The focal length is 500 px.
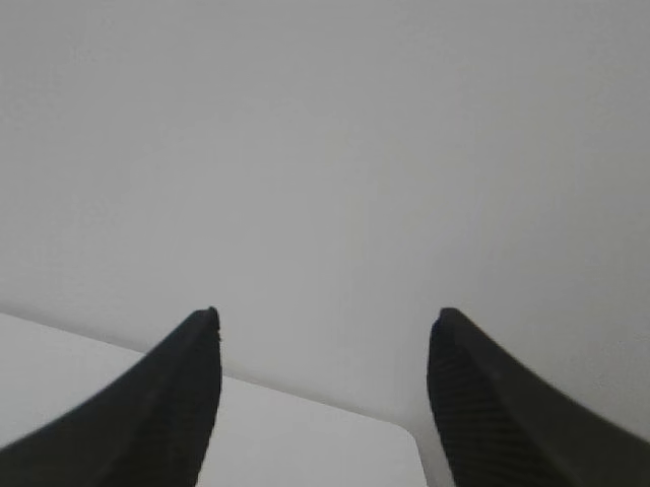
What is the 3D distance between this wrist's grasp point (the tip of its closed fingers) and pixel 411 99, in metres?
0.498

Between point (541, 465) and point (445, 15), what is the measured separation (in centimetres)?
55.6

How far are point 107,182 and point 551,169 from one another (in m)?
0.547

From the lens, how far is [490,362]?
9.1 centimetres

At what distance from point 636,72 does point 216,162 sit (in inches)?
19.38

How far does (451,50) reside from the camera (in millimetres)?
559

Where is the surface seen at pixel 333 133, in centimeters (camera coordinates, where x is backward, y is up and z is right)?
(-59.8, 11.1, 0.7)

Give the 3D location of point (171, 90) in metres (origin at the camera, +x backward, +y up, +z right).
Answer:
(-0.590, 0.159, -0.184)

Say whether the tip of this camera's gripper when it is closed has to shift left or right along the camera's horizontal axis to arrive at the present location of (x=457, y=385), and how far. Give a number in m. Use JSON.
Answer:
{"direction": "right", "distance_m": 0.027}

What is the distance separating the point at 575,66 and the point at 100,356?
676 mm

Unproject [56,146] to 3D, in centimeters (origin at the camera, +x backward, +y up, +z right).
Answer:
(-62.1, 9.8, -33.5)

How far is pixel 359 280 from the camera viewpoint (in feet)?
2.177

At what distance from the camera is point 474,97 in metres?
0.574

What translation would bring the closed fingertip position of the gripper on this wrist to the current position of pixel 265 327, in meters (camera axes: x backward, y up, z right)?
(-0.573, -0.116, -0.085)

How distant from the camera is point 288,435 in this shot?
62.3cm

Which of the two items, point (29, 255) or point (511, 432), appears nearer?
point (511, 432)

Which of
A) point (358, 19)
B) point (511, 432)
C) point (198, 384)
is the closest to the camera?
point (511, 432)

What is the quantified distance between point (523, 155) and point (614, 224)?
0.144 metres

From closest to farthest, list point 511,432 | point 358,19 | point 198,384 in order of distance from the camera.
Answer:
point 511,432 → point 198,384 → point 358,19

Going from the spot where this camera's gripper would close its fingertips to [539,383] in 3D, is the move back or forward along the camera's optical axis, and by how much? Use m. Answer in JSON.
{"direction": "back", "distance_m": 0.035}

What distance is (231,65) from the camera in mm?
575

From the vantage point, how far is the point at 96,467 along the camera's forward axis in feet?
0.201

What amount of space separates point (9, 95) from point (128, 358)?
1.178ft

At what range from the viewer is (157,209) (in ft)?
2.116

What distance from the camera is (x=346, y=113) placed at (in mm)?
588

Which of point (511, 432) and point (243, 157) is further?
point (243, 157)
